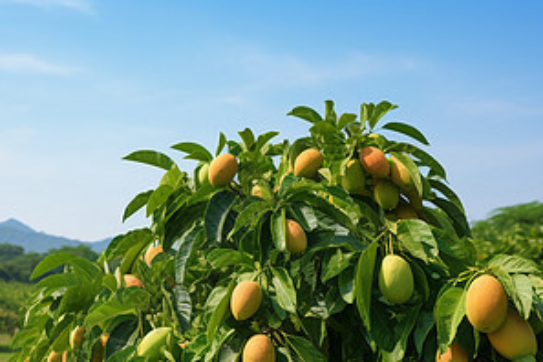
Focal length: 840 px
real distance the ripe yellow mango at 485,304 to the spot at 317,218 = 0.40 m.
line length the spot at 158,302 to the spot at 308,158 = 0.48 m.
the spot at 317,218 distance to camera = 1.78 m.
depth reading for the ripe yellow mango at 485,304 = 1.53 m.
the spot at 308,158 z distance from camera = 1.95 m.
